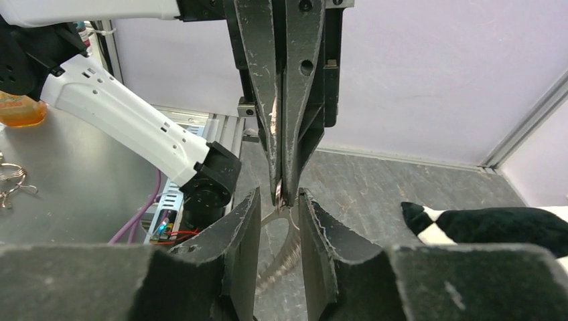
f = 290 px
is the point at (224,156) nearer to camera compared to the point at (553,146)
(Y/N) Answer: Y
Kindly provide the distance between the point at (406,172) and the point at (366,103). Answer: 19.3 centimetres
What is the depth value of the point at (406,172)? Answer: 70.7 centimetres
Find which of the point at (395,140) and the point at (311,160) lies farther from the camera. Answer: the point at (395,140)
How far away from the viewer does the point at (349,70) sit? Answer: 65.1 centimetres
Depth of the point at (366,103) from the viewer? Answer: 71.0 centimetres
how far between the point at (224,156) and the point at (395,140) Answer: 53.7 centimetres
